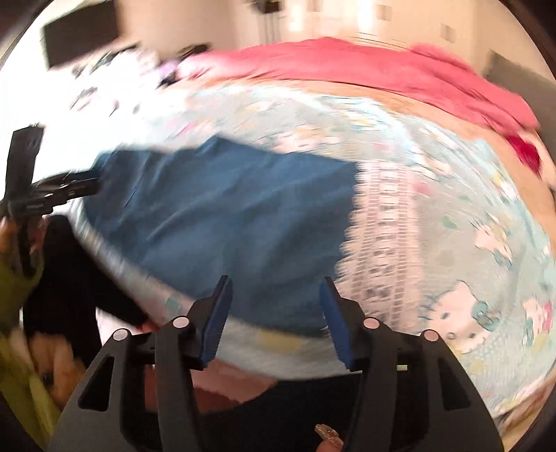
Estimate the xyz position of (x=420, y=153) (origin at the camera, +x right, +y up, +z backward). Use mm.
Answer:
(236, 123, -273)

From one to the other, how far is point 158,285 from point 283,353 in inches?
5.99

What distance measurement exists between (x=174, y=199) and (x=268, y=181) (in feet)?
0.40

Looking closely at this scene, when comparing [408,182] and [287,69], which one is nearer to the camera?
[408,182]

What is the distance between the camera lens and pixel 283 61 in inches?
24.98

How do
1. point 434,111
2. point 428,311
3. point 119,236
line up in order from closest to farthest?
point 428,311
point 119,236
point 434,111

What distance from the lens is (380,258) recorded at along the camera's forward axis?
0.573ft

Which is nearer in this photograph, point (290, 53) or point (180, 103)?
point (180, 103)

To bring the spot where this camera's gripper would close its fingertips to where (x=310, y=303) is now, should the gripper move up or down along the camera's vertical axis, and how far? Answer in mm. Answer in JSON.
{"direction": "down", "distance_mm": 22}

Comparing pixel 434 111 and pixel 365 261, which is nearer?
pixel 365 261

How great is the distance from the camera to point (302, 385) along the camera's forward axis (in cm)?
14.4

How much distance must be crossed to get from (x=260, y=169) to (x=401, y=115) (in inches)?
16.20

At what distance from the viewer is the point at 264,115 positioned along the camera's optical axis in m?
0.41

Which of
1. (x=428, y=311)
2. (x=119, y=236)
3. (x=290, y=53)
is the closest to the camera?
(x=428, y=311)

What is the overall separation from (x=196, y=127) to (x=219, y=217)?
0.32m

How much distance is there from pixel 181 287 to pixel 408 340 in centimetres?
18.8

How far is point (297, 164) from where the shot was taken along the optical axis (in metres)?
0.27

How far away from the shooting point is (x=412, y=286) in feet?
0.50

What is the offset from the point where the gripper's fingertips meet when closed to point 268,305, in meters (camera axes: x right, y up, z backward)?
(-0.007, -0.025, -0.036)

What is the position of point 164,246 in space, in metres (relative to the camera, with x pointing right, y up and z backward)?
(-0.120, -0.019, -0.208)

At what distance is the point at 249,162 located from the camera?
28.1cm

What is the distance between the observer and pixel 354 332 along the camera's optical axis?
7.0 centimetres

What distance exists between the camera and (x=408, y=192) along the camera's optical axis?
0.23 m

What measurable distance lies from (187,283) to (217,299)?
0.373ft

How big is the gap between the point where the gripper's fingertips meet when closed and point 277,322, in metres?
0.05

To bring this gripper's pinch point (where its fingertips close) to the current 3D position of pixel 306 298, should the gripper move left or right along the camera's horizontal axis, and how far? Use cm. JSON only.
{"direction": "right", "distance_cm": 2.3}

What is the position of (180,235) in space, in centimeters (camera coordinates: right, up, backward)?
(-10.2, -0.7, -21.3)
